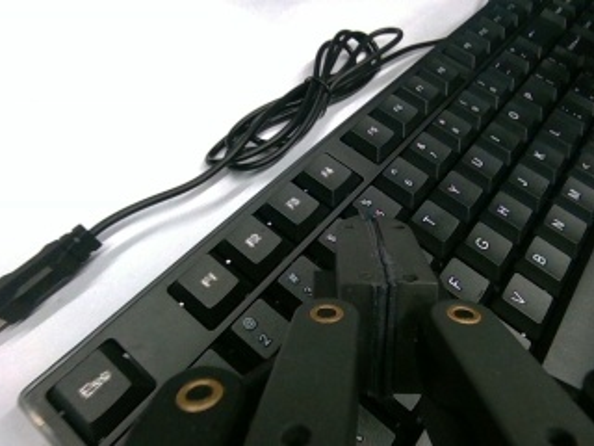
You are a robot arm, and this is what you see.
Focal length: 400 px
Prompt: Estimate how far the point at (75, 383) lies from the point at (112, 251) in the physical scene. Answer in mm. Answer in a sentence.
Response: As the crow flies, the point at (112, 251) to the point at (75, 383) is 56 mm.

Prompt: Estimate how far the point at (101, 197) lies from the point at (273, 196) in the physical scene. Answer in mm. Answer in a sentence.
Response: As the crow flies, the point at (273, 196) to the point at (101, 197) is 73 mm.

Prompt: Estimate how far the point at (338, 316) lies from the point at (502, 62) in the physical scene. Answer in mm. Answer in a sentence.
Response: As the crow flies, the point at (502, 62) to the point at (338, 316) is 184 mm.

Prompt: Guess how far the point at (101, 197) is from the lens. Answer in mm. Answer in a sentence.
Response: In camera coordinates, the point at (101, 197) has a depth of 166 mm.

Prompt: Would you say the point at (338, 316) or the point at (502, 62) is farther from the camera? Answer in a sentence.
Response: Seen from the camera, of the point at (338, 316) and the point at (502, 62) the further one is the point at (502, 62).

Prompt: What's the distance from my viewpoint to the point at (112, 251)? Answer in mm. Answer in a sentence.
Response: The camera is separated from the point at (112, 251) by 153 mm.

